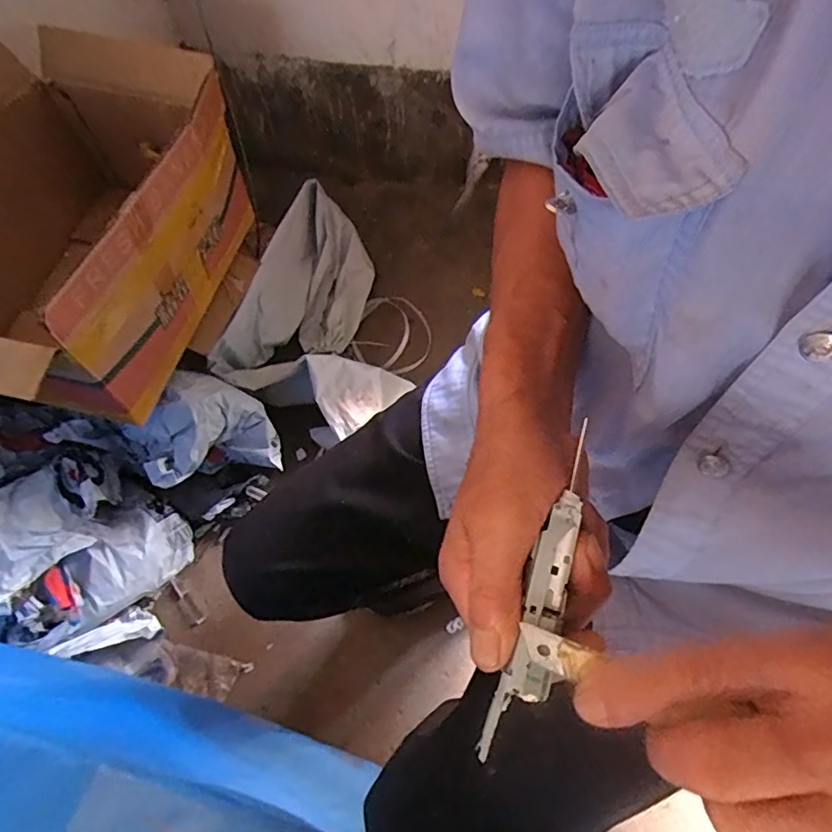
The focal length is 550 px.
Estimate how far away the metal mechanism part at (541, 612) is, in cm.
23.5
